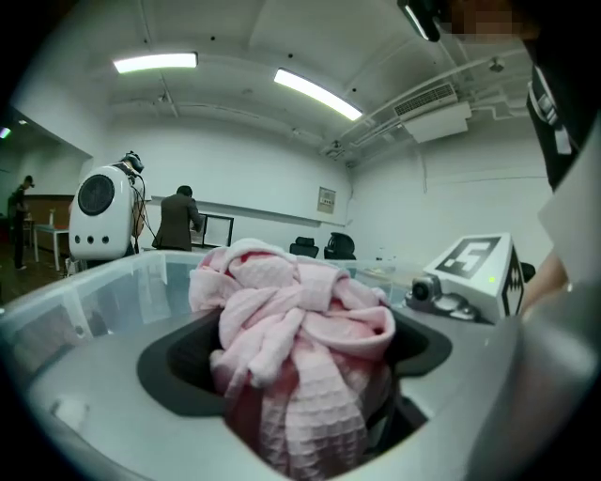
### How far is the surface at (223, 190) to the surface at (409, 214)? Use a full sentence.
The distance of the surface at (223, 190) from the surface at (409, 214) is about 10.7 ft.

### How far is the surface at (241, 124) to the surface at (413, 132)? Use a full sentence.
The distance of the surface at (241, 124) from the surface at (413, 132) is about 9.8 ft.

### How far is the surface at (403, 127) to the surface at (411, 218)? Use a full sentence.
The distance of the surface at (403, 127) from the surface at (411, 218) is about 5.8 ft.

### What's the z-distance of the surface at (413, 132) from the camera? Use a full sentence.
The z-distance from the camera to the surface at (413, 132) is 4.9 ft.

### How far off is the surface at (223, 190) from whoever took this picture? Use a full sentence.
From the lens, the surface at (223, 190) is about 7.4 ft away.

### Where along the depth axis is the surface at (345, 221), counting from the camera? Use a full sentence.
Looking through the camera, the surface at (345, 221) is about 11.2 ft away.

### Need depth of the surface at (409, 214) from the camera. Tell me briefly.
The scene depth at the surface at (409, 214) is 6.7 ft.

